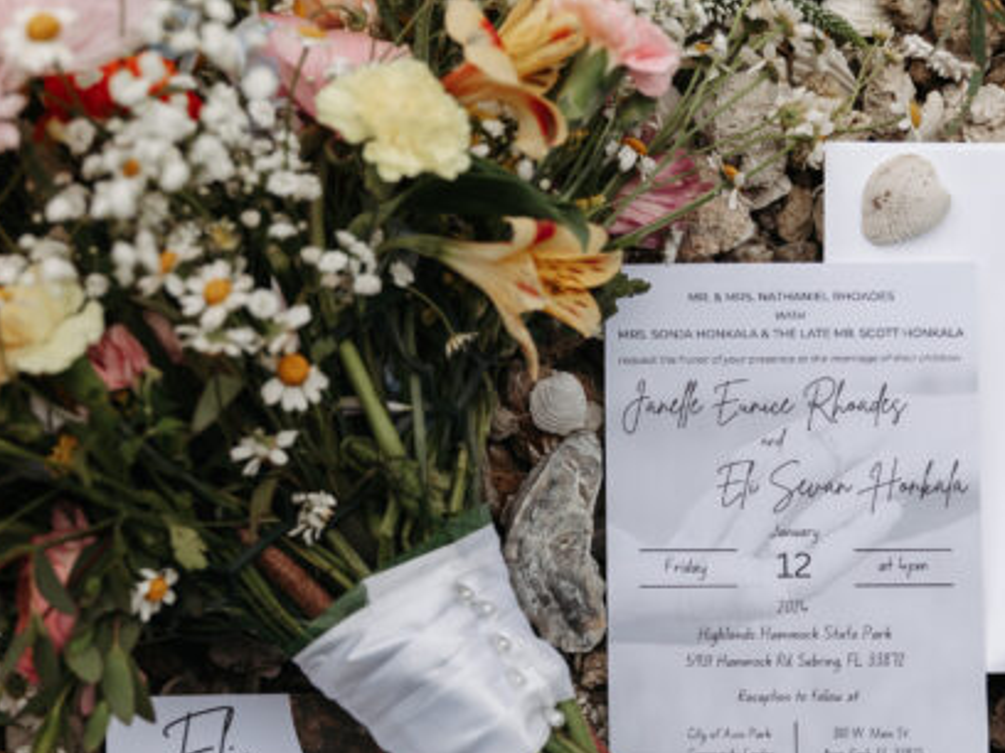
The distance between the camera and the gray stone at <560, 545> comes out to sixty-five centimetres.
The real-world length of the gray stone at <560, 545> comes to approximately seven centimetres.
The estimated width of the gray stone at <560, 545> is three centimetres.
